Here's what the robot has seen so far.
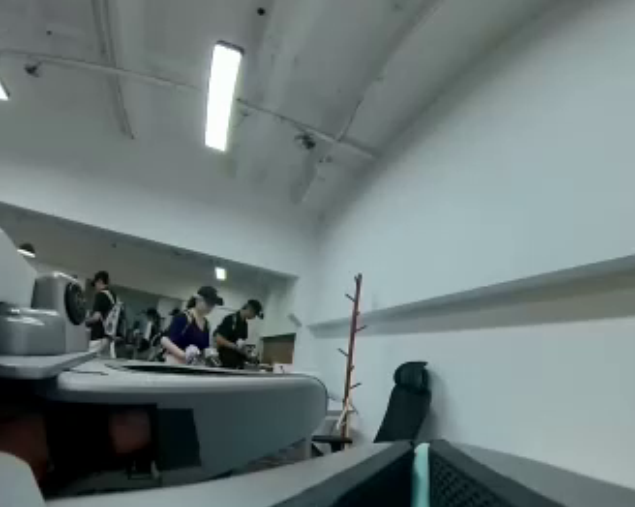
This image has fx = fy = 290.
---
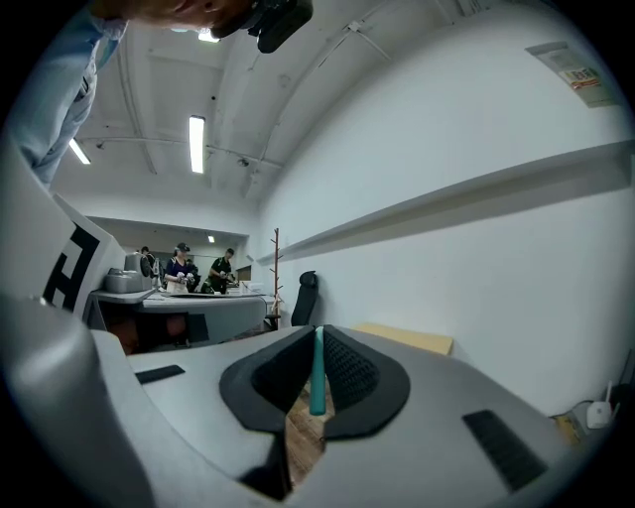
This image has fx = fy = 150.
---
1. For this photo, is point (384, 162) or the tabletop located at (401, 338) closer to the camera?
The tabletop located at (401, 338).
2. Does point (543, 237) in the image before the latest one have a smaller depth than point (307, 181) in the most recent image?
Yep.
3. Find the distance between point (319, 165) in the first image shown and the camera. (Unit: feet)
~10.2 feet.
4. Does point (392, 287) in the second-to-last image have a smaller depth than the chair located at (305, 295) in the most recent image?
Nope.
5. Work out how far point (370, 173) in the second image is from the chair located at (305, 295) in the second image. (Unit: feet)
~4.2 feet.
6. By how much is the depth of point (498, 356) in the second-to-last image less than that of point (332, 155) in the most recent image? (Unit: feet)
1.0 feet.
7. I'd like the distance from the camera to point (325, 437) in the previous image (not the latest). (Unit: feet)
~5.2 feet.
